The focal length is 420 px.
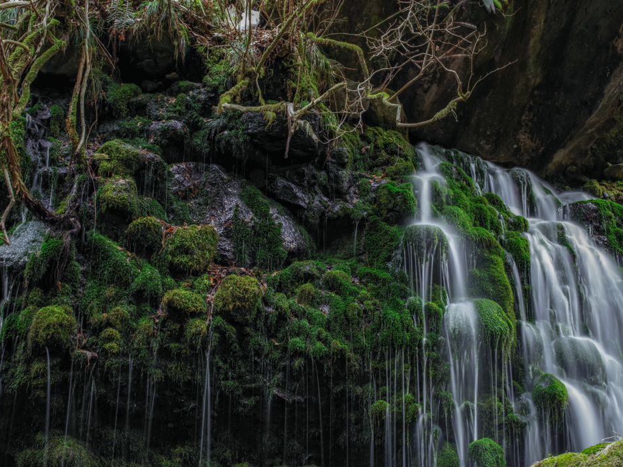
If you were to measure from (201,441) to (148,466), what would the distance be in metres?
0.55

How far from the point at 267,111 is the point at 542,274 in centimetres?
513

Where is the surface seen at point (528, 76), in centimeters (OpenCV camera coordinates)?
(511, -369, 980)

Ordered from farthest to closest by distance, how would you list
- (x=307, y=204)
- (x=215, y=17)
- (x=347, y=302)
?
(x=215, y=17) → (x=307, y=204) → (x=347, y=302)

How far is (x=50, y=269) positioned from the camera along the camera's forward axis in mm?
4627

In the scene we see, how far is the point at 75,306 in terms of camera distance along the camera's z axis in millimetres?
4571

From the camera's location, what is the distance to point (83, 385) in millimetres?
4203

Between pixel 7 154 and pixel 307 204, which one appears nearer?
pixel 7 154

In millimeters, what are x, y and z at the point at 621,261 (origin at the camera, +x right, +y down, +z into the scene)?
(5880, 531, 7824)

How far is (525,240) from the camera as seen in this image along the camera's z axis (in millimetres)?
6975

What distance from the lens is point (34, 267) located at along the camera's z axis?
4.49 metres

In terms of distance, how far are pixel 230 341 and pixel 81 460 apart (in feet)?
5.61

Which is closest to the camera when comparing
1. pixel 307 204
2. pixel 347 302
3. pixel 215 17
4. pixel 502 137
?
pixel 347 302

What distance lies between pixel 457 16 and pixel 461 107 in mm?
2067

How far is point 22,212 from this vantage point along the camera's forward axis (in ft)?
16.8

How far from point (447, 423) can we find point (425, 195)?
3.64 meters

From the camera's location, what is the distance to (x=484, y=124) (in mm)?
10466

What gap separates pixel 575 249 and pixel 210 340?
21.6 ft

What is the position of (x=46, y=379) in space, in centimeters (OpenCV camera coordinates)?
(-251, 138, 407)

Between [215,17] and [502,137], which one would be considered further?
[502,137]

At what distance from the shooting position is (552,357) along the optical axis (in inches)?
226

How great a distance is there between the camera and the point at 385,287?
19.0 ft

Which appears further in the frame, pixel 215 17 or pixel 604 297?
pixel 215 17
